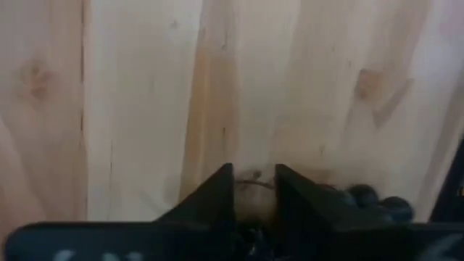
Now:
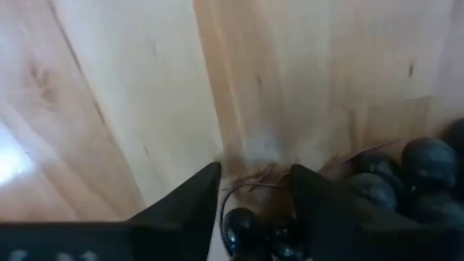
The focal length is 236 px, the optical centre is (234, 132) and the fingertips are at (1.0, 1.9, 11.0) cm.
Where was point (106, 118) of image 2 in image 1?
[85, 127]
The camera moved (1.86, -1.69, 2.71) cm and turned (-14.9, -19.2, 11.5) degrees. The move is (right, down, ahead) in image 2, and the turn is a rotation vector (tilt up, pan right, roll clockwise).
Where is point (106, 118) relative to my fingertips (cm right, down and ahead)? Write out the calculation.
Match in image 1: (85, 127)
Lens distortion: small
Without the rotation = (85, 127) rotated by (14.9, 19.2, -11.5) degrees = (173, 88)
Shift in x = 173 - 106 = 67 px
Pixels from centre = 173 - 234 = -61 px
Depth = (focal length * move right - pixels from centre * move ahead) / shift = (236 * 1.86 - (-61) * 2.71) / 67 = (438.96 - (-165.31)) / 67 = 604.27 / 67 = 9.0 cm
Right of the camera = (x - centre x) * depth / focal length = (106 - 234) * 9.0 / 236 = -4.9 cm
Down from the camera = (y - centre y) * depth / focal length = (118 - 132) * 9.0 / 236 = -0.5 cm
From the fingertips = (right, down, depth) - fingertips = (-4.9, -0.5, 9.0) - (1.0, 1.9, 11.0) = (-5.9, -2.4, -2.0) cm
If I closed now, would that point be between the fingertips? no
